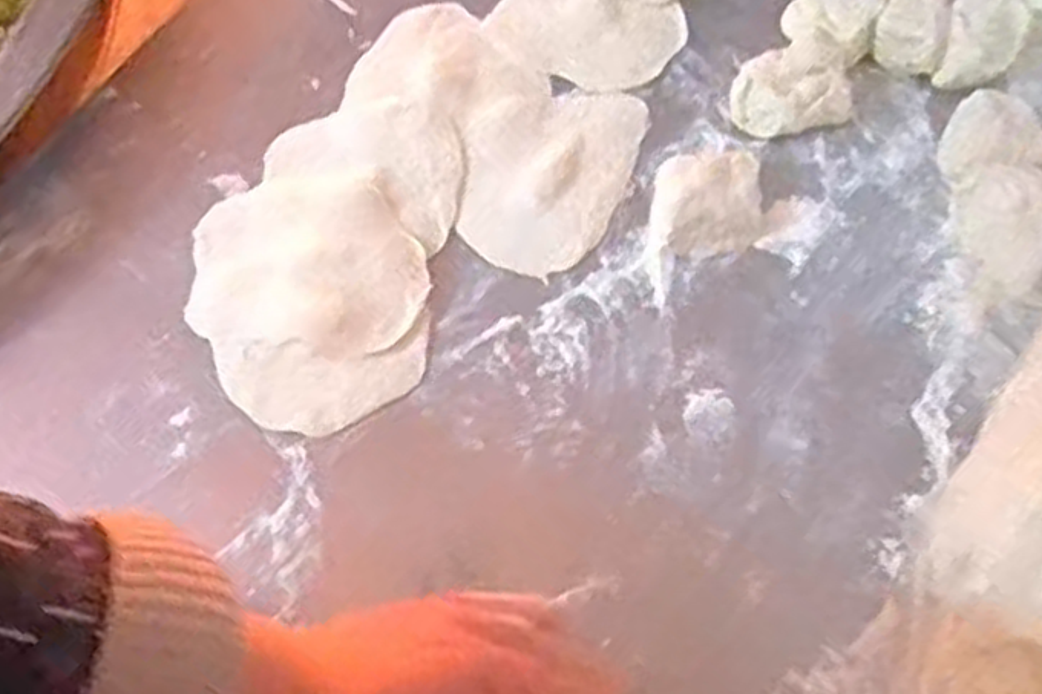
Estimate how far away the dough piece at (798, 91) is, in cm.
57.2
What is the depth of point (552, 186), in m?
0.567
